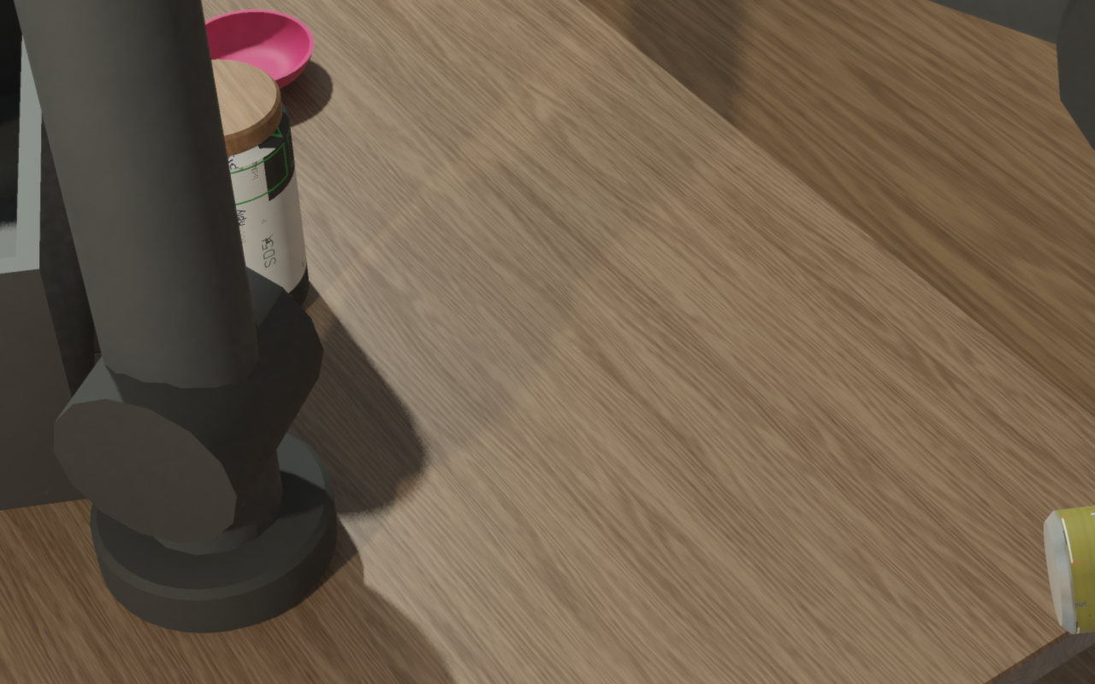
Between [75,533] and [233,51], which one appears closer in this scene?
[75,533]

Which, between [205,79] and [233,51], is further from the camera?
[233,51]

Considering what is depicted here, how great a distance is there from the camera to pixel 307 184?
125.7 centimetres

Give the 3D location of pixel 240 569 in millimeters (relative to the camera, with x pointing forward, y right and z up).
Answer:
(974, -158, -117)

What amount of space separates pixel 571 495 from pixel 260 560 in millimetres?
182

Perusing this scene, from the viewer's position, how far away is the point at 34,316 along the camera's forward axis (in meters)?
0.96

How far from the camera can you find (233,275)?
88.0cm

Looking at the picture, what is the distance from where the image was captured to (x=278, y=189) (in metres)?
1.09

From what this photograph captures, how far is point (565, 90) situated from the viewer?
4.368 ft

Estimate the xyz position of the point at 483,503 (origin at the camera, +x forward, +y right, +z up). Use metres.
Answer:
(1.053, -0.035, -0.090)

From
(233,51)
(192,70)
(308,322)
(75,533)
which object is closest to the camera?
(192,70)

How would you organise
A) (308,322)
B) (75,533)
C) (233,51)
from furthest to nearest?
(233,51) > (75,533) > (308,322)

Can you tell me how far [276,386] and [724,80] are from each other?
0.48m

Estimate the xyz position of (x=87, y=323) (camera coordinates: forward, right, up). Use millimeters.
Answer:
(1123, -273, 11)

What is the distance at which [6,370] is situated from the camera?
0.98 m

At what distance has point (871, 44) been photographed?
1136mm

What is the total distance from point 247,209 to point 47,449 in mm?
175

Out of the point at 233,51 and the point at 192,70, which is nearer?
the point at 192,70

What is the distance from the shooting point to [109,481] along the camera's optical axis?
0.93 metres

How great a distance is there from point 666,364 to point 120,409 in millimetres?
364

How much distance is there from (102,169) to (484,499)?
0.33m

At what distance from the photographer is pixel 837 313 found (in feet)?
3.82

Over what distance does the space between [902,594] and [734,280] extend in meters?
0.26
